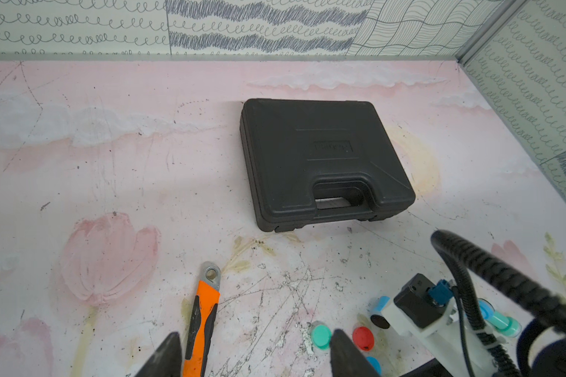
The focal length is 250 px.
- How far should the hand move laterally to line up with the black case at (319,151)?
- 9.0 centimeters to the right
- Along the approach axis only, how far from the fingertips to the black case at (319,151)?
- 28.7 centimeters
